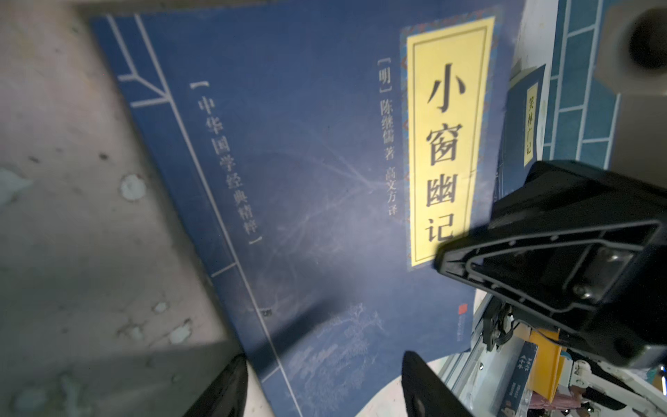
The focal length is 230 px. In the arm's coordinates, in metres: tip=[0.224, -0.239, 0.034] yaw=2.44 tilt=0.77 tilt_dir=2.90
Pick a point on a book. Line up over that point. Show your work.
Book: at (306, 162)
Where the gripper would land: (299, 344)
Error right in the image ≈ -0.004 m
Error up in the image ≈ 0.073 m
Image right, in the arm's axes = (cos(yaw), sin(yaw)) = (cos(2.44), sin(2.44)) = (-0.764, 0.645)
Image up, in the arm's axes = (-sin(yaw), cos(yaw)) = (-0.645, -0.764)
Move = error right × image right + error up × image up = -0.004 × (-0.764, 0.645) + 0.073 × (-0.645, -0.764) = (-0.044, -0.058) m
Goal = tip + move = (0.224, -0.239) + (-0.044, -0.058) = (0.180, -0.297) m
Length of the move = √((-0.044)² + (-0.058)²) = 0.073 m
Lined up already (within 0.02 m)? 0.073 ≥ 0.02, so no
